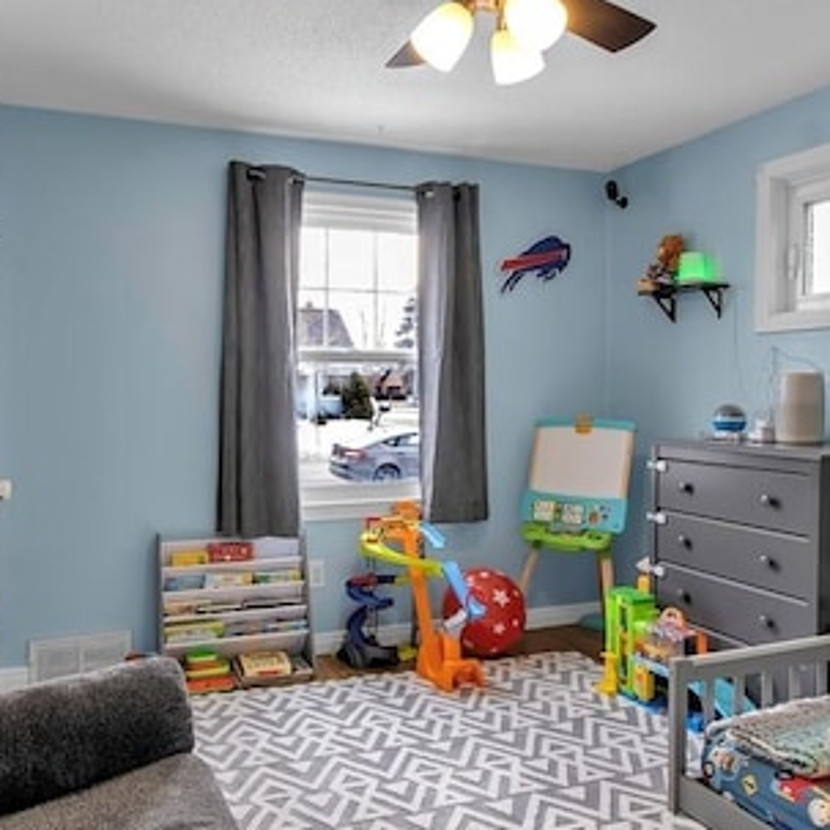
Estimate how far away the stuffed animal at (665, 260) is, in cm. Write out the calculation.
Edge pixels: (678, 233), (653, 287)
Actual size ≈ 28.4 cm
Apparent size = √((678 - 653)² + (287 - 233)²) = 60 px
Focal length ≈ 790 px
Distance from the camera = focal length · actual size / apparent size = 790 · 28.4 / 60 = 373.9 cm
